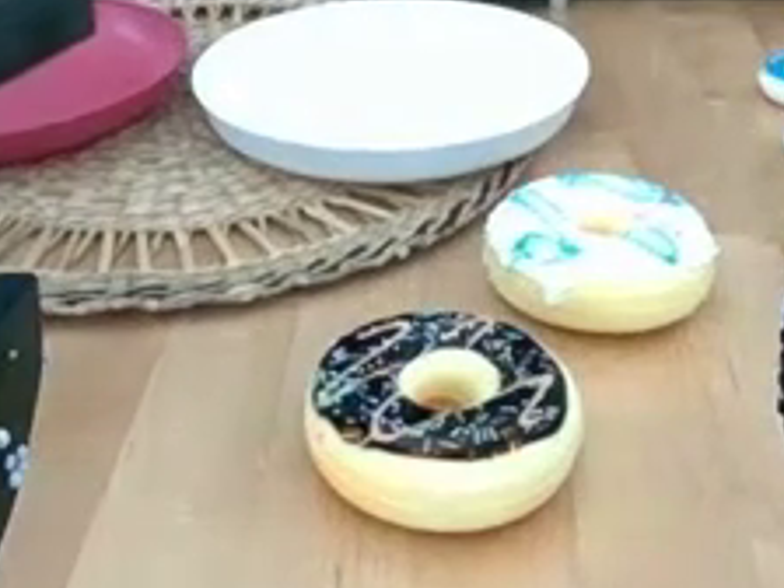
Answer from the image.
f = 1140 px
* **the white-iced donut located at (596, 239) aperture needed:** 81 mm
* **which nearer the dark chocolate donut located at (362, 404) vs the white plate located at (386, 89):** the dark chocolate donut
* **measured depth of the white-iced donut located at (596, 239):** 409 mm
